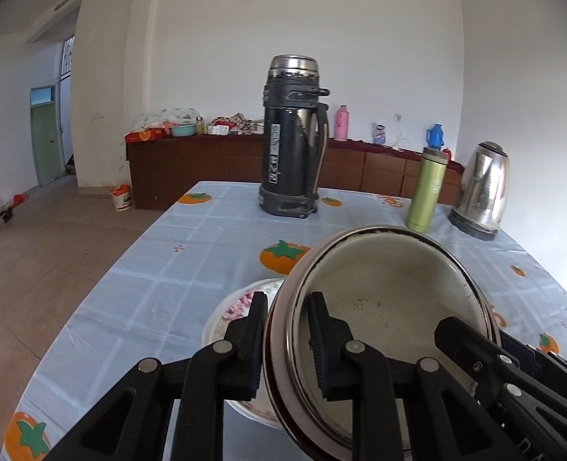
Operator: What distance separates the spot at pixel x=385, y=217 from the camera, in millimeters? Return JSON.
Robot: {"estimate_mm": 552}
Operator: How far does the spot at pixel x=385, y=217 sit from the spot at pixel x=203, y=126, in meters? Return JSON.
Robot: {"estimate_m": 2.258}
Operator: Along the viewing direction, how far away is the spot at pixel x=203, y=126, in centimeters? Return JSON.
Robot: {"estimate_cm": 226.7}
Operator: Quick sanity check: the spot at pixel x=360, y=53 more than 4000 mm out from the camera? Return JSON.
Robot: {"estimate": false}
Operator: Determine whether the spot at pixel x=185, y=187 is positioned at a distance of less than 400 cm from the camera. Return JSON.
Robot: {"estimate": true}
